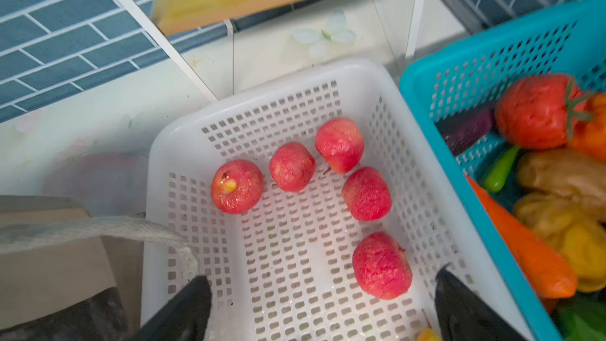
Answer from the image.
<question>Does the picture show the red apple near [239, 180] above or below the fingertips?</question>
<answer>above</answer>
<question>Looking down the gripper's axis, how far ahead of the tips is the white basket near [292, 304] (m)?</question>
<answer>0.105m</answer>
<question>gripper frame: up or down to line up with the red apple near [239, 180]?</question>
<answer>down</answer>
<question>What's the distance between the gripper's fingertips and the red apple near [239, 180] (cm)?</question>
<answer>21.2cm</answer>
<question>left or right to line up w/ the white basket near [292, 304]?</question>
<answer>left</answer>
